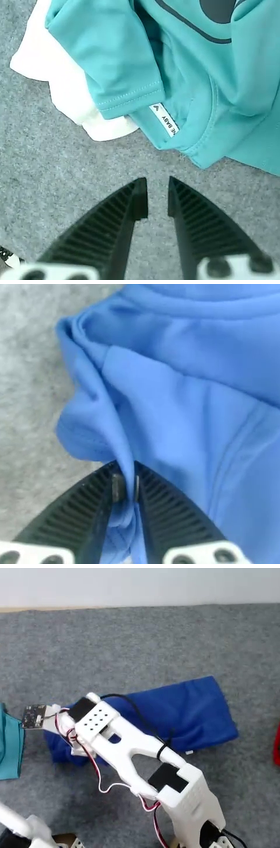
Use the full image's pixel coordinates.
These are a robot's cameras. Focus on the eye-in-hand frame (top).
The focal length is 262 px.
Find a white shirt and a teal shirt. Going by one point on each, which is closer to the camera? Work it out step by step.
White shirt: pixel (52, 70), depth ≈ 22.8 cm
Teal shirt: pixel (239, 88), depth ≈ 19.7 cm
Comparison: 19.7 < 22.8
Answer: teal shirt
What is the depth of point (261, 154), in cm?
22.5
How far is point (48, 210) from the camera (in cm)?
27.5
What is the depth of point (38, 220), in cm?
27.8
